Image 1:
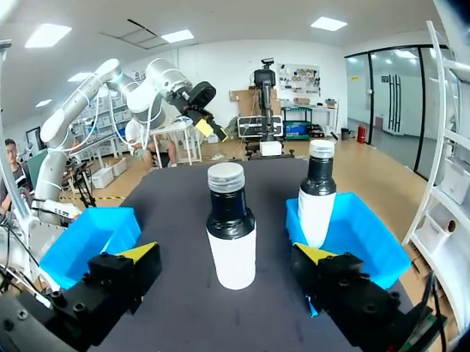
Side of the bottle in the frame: right.
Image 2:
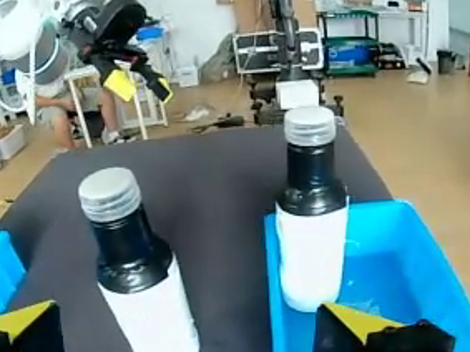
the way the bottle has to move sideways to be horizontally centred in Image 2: right.
